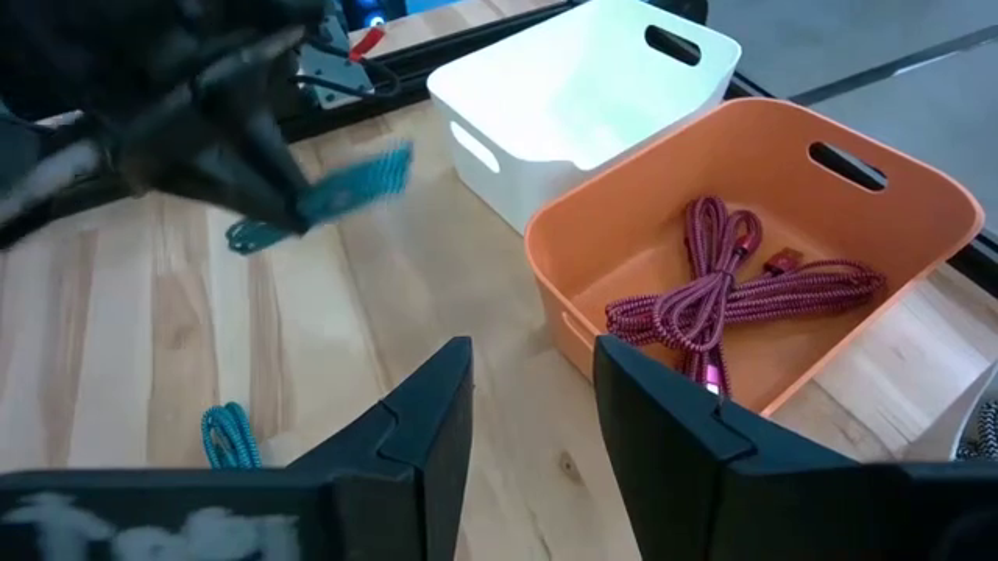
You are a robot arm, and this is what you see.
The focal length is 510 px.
- Operator check: the orange bin at (x=749, y=234) left or right of TCP? Reply in plain English.
- Pretty sure it's right.
- How far ahead of the fingertips, in the direction they point, is the orange bin at (x=749, y=234)? Roughly is fine. Reply in plain English.
- I'd say 22 cm.
